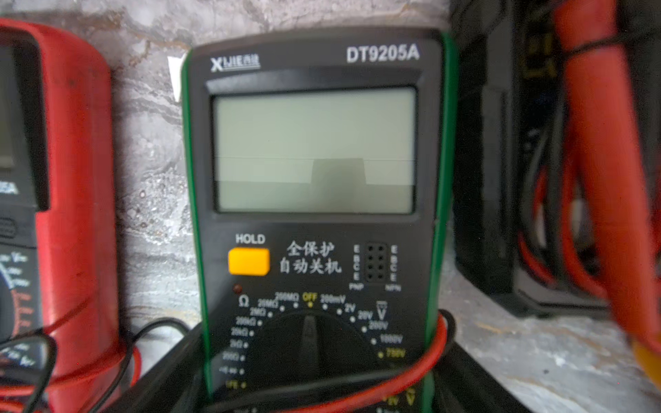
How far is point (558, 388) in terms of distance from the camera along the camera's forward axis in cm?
9.8

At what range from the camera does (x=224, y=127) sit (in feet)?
0.229

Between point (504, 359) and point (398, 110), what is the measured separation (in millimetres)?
111

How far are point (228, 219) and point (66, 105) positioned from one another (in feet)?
0.284

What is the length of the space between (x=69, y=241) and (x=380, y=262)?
5.03 inches

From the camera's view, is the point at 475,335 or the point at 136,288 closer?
the point at 475,335

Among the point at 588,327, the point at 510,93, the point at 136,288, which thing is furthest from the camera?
the point at 136,288

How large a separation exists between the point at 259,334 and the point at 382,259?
0.044 meters

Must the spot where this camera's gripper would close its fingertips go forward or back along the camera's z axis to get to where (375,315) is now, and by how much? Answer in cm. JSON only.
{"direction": "back", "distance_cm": 2.8}

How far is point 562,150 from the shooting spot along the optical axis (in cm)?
5.4

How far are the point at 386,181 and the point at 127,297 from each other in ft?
0.496

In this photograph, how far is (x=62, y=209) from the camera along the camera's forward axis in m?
0.095

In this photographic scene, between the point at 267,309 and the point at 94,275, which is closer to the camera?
the point at 267,309

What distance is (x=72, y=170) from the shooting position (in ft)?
0.315

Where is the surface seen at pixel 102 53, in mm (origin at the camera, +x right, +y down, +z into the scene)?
(-104, -68, 112)

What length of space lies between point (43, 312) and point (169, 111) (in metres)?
0.095

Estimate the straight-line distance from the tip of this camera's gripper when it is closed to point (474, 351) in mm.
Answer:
70

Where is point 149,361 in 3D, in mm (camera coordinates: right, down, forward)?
(-96, 84, 132)

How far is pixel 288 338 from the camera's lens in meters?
0.071

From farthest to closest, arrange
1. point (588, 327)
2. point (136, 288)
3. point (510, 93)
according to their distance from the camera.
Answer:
point (136, 288)
point (588, 327)
point (510, 93)

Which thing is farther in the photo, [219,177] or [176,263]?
[176,263]

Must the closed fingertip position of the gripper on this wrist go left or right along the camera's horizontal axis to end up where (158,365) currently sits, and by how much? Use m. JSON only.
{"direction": "left", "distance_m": 0.048}

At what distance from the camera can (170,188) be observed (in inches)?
4.54

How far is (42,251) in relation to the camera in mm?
94

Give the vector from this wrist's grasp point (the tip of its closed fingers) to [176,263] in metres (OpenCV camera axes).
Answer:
(-0.074, -0.022, 0.025)

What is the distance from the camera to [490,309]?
9.8 cm

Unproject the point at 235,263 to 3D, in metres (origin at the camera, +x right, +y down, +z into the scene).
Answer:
(-0.025, 0.017, 0.071)
